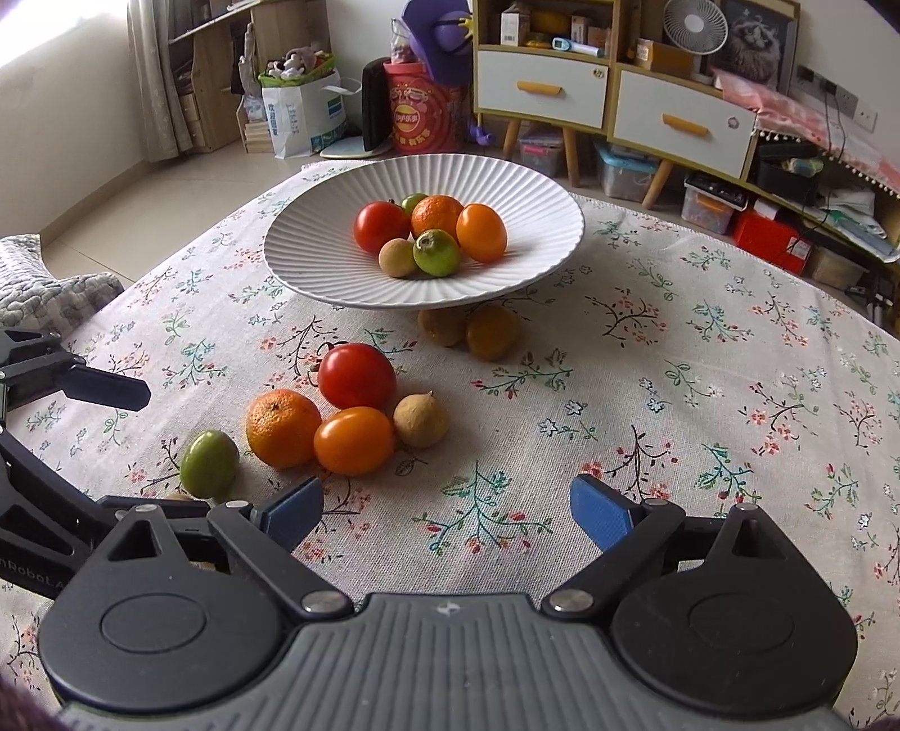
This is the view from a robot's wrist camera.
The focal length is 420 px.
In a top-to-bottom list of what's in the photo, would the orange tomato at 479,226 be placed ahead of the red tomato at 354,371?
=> yes
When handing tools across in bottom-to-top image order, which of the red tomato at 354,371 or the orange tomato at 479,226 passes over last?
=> the orange tomato
